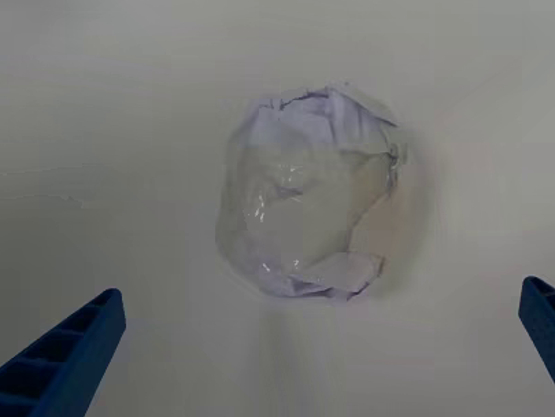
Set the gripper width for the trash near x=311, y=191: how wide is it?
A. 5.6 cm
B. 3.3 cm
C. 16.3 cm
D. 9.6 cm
A
